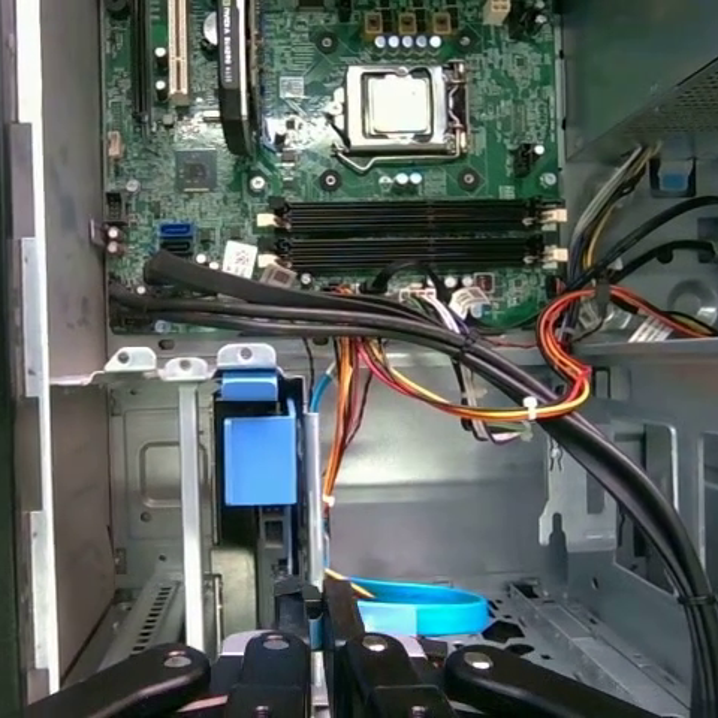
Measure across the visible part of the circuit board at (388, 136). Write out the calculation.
Real span ≈ 24.4 cm
Edge pixels: (105, 146), (557, 131)
Apparent span = √((557 - 105)² + (146 - 131)²) = 452 px
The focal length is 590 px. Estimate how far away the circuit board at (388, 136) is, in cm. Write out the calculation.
Depth = focal length × real span / apparent span = 590 × 24.4 / 452 = 31.8 cm
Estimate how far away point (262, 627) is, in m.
0.181
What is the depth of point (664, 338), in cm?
27.7
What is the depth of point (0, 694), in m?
0.157
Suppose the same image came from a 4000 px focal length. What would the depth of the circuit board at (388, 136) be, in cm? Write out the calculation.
Depth = focal length × real span / apparent span = 4000 × 24.4 / 452 = 215.9 cm
